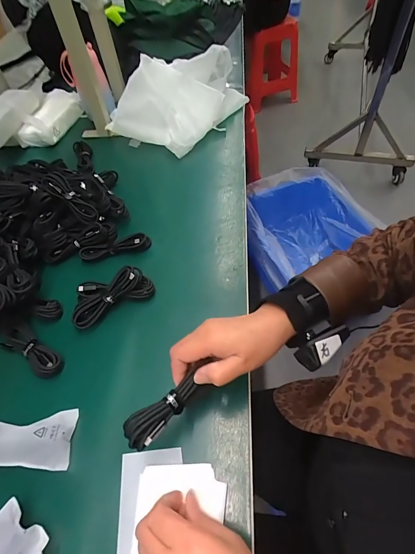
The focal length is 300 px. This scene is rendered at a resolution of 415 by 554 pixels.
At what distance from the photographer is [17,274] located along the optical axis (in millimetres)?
429

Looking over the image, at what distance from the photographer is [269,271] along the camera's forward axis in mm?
1138

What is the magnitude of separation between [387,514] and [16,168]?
0.730 metres

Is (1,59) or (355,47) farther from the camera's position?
(355,47)

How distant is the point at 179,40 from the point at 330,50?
1.928 m

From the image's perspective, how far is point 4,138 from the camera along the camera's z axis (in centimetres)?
68.2

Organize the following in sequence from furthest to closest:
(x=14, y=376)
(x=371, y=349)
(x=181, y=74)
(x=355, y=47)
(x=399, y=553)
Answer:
(x=355, y=47)
(x=181, y=74)
(x=14, y=376)
(x=371, y=349)
(x=399, y=553)

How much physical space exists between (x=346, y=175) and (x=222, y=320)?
159.1 cm

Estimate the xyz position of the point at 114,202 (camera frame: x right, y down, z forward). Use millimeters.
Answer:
(-166, -132, 543)

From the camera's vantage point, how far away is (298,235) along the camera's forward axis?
1452 millimetres

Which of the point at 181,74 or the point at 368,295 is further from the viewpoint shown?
the point at 181,74

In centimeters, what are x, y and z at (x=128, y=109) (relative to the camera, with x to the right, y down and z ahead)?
(-16.9, -35.9, 65.4)

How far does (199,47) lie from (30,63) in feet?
1.763

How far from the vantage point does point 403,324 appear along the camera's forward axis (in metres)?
0.239

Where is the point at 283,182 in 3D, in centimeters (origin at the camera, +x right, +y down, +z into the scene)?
(32.9, -41.2, 132.7)

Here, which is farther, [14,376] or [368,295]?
[14,376]

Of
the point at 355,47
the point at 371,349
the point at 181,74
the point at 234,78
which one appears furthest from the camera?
the point at 355,47

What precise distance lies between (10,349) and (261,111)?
101.16 inches

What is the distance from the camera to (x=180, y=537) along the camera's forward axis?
0.239 m

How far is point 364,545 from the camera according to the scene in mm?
177

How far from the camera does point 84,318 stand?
44.0 centimetres

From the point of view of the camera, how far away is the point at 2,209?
0.505 m

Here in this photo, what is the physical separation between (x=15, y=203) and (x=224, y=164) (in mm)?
392
